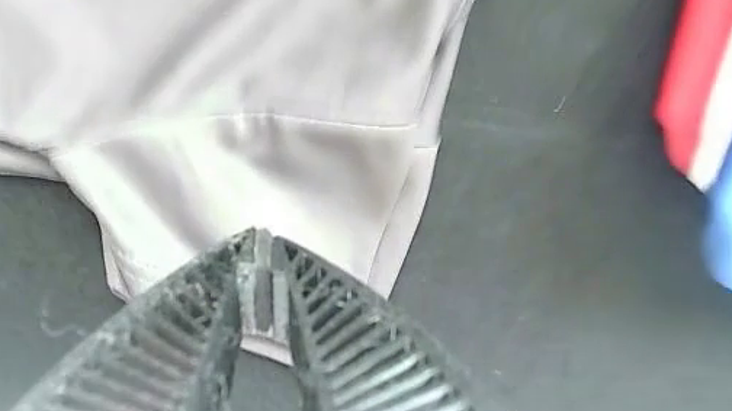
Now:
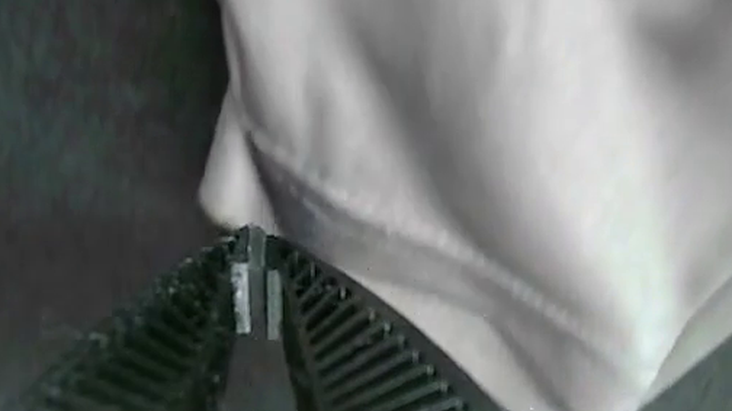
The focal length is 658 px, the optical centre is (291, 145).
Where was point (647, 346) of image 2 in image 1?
hidden
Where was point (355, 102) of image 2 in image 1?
[162, 211]
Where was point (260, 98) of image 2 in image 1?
[116, 222]
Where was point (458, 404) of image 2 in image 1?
on the gripper
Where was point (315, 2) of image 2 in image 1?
[129, 172]
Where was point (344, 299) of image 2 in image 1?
on the gripper
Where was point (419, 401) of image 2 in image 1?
on the gripper
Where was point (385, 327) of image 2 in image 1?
on the gripper
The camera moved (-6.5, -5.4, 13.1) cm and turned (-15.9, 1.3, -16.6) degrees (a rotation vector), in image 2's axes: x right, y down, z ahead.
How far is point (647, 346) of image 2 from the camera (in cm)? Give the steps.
Same point in image 1: hidden, so can't triangulate
Estimated depth ≈ 13.4 cm
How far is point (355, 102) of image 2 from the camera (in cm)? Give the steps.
Same point in image 1: (162, 211)
Lens distortion: small
Without the rotation = (162, 211) rotated by (15.9, -1.3, 16.6) degrees = (157, -14)
Shift in x = 157 - 355 = -198 px
Pixels from centre = 157 - 291 = -134 px
Depth = (focal length · move right - pixels from centre · move ahead) / shift = (658 · (-6.5) - (-134) · 13.1) / (-198) = (-4277 - (-1755.4)) / (-198) = -2521.6 / (-198) = 12.7 cm
